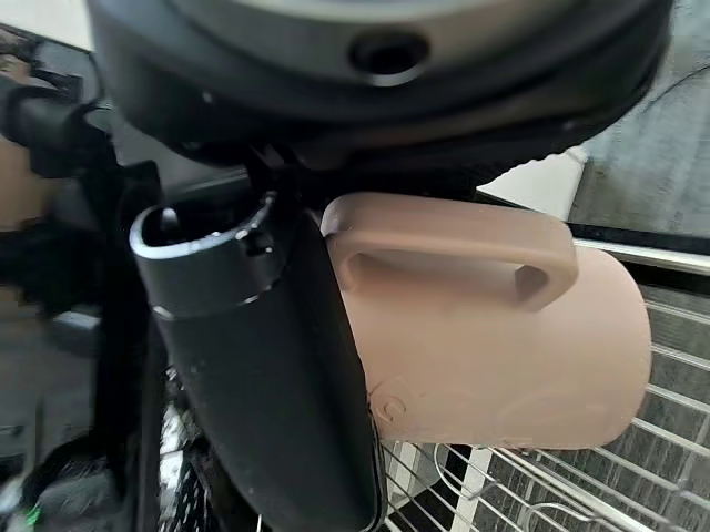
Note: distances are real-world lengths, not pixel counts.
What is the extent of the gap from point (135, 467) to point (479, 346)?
0.829ft

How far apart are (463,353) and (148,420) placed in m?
0.23

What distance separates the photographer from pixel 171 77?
44 mm

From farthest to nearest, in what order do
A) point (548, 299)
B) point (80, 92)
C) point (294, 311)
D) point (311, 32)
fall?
point (80, 92)
point (548, 299)
point (294, 311)
point (311, 32)

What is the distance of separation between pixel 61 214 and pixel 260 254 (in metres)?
0.18

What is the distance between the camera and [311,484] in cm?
8.0

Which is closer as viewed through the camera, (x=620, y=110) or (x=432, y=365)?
(x=620, y=110)

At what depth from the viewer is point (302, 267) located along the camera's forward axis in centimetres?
6.2

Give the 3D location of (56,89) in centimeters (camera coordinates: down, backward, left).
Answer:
(-9.4, -16.3, 14.9)

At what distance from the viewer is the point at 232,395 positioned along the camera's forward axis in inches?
2.72

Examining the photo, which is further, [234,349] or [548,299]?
[548,299]

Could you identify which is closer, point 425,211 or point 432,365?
point 425,211

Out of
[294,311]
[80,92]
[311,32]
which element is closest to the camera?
[311,32]

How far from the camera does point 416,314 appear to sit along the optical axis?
99 mm

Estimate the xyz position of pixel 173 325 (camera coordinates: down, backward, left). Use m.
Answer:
(0.009, -0.062, 0.034)

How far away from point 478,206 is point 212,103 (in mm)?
63

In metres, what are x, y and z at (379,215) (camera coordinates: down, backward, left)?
(-0.014, -0.077, -0.006)

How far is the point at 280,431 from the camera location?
2.85 inches

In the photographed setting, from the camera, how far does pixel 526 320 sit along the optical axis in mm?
101

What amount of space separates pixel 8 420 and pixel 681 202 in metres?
0.74

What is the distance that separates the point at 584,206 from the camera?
0.56m

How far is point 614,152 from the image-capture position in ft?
1.73

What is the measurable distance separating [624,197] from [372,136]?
0.63 metres
